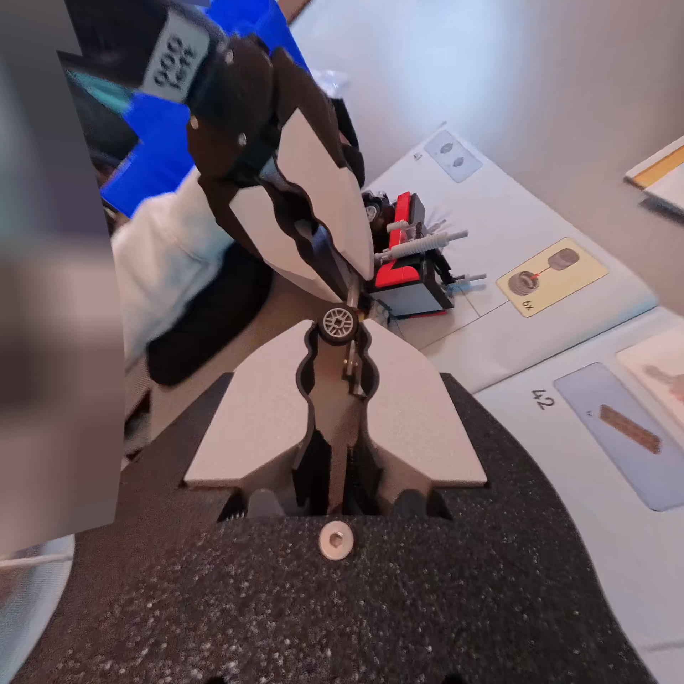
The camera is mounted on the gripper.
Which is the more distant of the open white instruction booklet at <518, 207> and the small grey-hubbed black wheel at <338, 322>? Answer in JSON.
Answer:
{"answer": "open white instruction booklet"}
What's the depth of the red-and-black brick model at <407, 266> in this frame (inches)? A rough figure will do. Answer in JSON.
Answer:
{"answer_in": 6}
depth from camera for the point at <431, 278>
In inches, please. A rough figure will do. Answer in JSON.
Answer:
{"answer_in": 6}
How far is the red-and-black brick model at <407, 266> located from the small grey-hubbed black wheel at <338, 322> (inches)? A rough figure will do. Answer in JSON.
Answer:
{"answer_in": 2}
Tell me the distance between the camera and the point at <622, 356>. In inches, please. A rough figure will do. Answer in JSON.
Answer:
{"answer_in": 5}
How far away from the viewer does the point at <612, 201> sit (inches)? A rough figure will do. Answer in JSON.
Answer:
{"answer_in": 6}
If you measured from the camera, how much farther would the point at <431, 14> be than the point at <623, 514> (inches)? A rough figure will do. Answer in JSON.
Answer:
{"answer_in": 7}
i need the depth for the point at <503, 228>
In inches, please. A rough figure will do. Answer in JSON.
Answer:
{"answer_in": 7}
